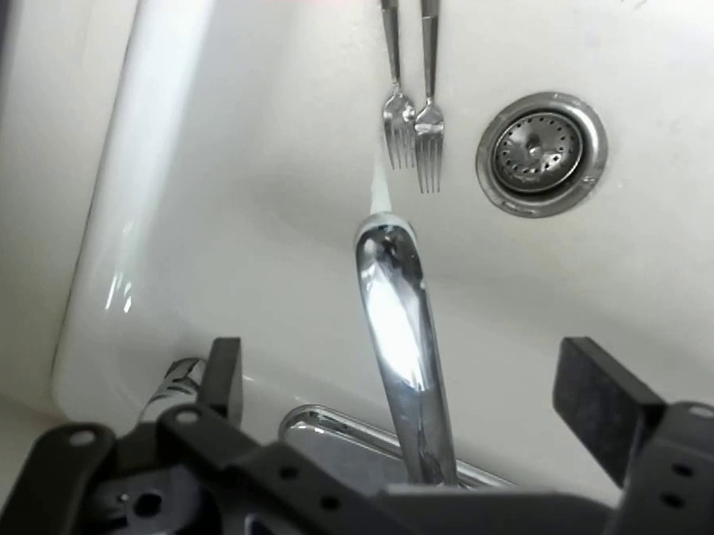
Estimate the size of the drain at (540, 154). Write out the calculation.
Actual size ≈ 11.5 cm
Edges: (514, 102), (567, 208)
Apparent size = sqrt((567 - 514)^2 + (208 - 102)^2) = 119 px
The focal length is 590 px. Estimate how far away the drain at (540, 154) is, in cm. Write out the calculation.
Distance = focal length * actual size / apparent size = 590 * 11.5 / 119 = 57.0 cm
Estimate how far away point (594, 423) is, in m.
0.140
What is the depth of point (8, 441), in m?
0.472
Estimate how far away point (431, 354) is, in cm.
26.2
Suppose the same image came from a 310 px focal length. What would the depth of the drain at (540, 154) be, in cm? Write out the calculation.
Distance = focal length * actual size / apparent size = 310 * 11.5 / 119 = 30.0 cm
